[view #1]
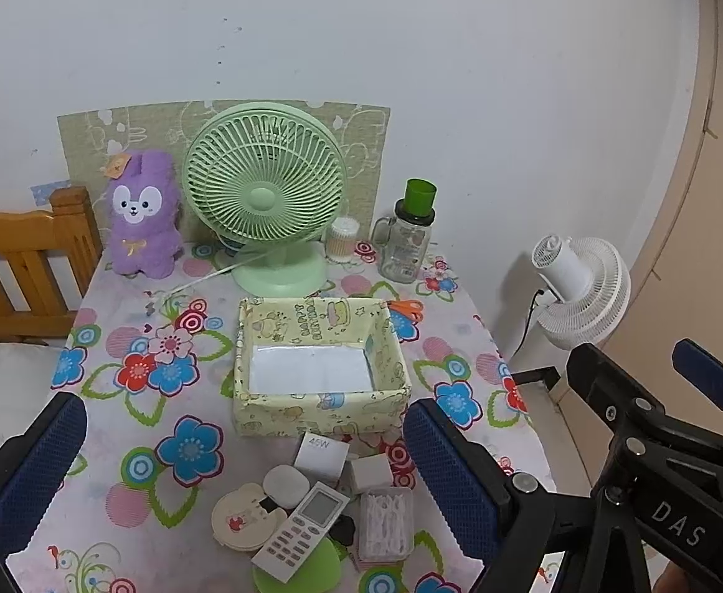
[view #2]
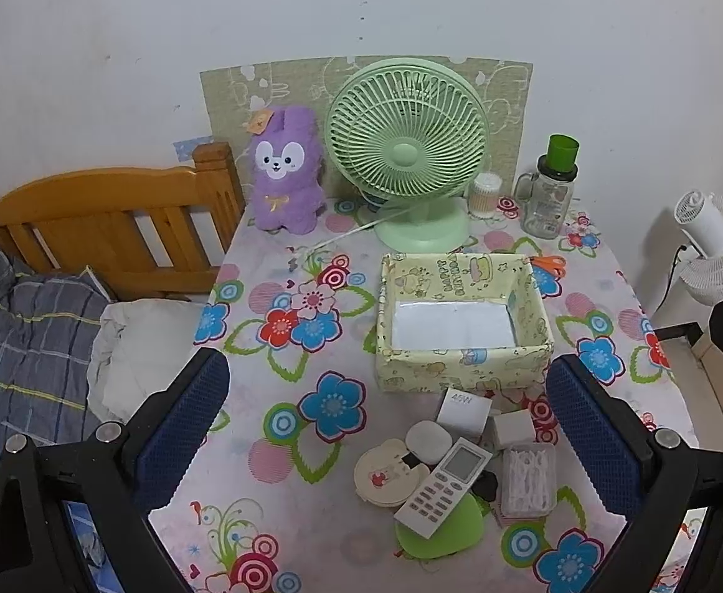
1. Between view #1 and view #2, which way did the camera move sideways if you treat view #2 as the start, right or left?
Right
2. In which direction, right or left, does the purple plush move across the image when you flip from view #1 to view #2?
Right
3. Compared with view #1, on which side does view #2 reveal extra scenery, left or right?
Left
